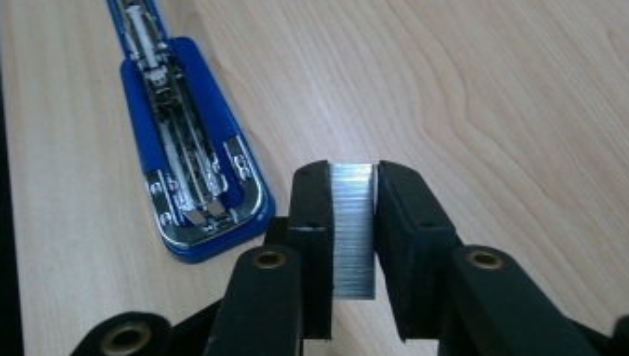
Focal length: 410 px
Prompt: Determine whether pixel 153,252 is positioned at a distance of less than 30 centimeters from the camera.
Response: Yes

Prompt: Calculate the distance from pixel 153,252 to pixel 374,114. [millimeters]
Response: 139 millimeters

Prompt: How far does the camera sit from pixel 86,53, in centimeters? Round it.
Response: 26 centimeters

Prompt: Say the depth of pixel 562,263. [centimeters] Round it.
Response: 19 centimeters

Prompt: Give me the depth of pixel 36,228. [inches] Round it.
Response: 8 inches

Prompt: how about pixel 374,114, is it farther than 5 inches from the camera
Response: Yes

